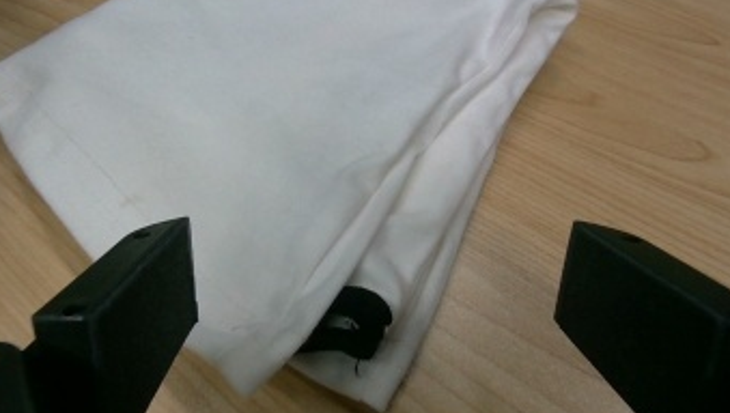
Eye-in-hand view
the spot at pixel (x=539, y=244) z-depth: 15.3 cm
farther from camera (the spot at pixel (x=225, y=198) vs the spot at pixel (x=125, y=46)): The spot at pixel (x=125, y=46)
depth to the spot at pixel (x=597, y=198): 16.3 cm
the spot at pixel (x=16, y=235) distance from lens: 15.1 cm
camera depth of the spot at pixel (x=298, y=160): 14.3 cm
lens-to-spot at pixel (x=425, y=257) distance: 13.6 cm
